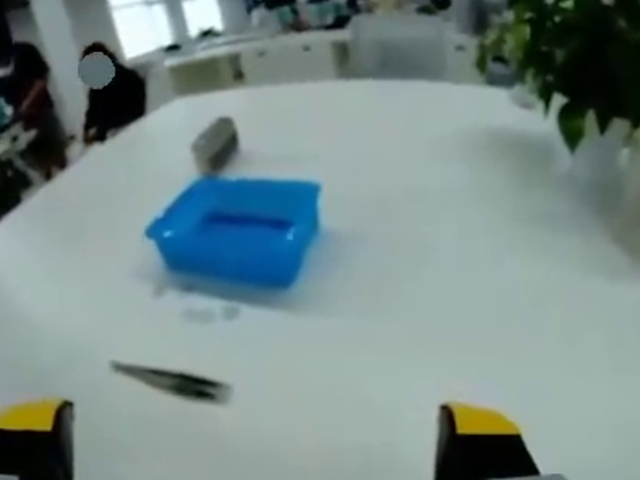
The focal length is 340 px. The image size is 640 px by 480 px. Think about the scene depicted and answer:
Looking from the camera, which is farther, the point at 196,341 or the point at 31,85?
the point at 31,85

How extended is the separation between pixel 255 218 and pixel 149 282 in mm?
153

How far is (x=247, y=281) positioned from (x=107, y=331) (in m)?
0.158

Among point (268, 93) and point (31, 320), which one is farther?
point (268, 93)

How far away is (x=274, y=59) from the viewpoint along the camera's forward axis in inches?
94.85

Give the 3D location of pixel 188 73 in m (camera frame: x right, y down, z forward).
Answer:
(-1.228, -1.657, 2.920)

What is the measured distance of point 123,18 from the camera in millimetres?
3650

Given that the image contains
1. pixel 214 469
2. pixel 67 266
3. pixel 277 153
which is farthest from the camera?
pixel 277 153

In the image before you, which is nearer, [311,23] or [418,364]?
[418,364]

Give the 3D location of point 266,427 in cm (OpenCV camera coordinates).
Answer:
(-3.3, 13.6, 22.1)

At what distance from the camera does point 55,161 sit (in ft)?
6.326

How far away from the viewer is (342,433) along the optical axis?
0.708 ft

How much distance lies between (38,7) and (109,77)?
2.746 meters

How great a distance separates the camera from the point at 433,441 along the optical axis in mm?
203

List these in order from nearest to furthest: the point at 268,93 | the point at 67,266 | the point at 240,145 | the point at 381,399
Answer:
the point at 381,399
the point at 67,266
the point at 240,145
the point at 268,93

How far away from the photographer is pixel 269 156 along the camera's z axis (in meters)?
0.586

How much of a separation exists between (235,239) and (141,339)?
0.162 m

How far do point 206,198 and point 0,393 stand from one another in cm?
35.6

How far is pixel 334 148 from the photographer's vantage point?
0.585 metres

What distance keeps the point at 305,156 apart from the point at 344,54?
2477mm

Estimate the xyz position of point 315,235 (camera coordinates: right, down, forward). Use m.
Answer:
(-0.005, -0.004, 0.394)

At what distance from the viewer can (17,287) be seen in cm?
35.4

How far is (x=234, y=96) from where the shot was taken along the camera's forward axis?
1008 millimetres
